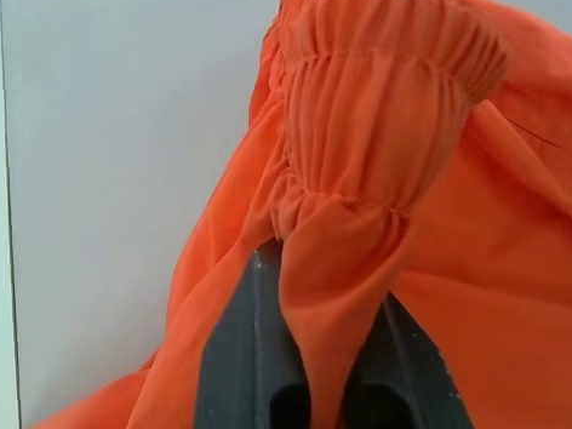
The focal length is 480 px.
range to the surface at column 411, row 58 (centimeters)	6.3
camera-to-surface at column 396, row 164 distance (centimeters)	6.3
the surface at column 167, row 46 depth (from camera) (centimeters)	29.9
